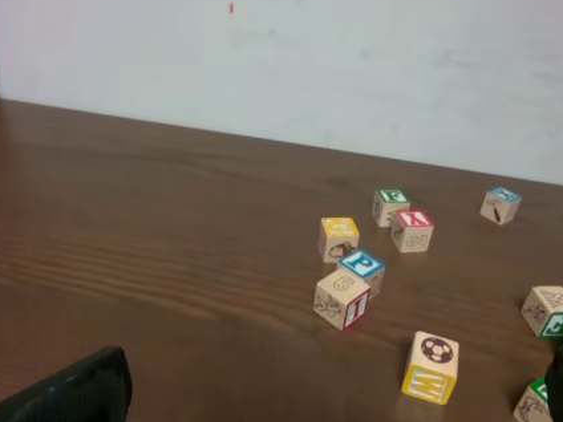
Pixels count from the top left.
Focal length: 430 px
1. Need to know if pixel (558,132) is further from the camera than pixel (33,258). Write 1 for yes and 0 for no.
1
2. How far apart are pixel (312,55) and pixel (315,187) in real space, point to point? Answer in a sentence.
Between pixel (312,55) and pixel (315,187), the distance is 7.2 in.
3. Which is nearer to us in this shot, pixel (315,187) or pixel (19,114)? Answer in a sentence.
Comparing how far pixel (315,187) and pixel (19,114) are from the camera, the nearer is pixel (315,187).
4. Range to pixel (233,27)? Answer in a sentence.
Along the camera's viewing axis, pixel (233,27) is 22.5 in out.
